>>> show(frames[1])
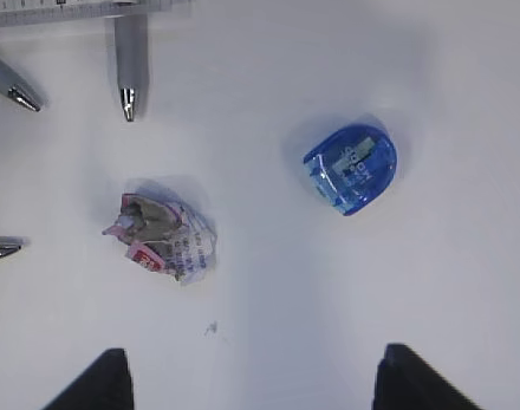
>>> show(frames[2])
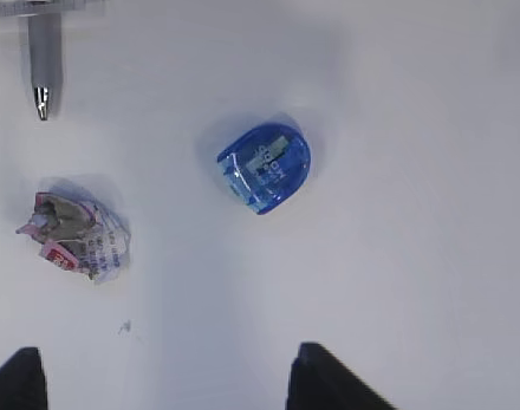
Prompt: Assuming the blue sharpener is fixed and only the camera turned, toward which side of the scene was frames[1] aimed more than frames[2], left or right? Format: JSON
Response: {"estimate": "left"}

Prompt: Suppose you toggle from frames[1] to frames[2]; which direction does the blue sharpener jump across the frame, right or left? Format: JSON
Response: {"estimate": "left"}

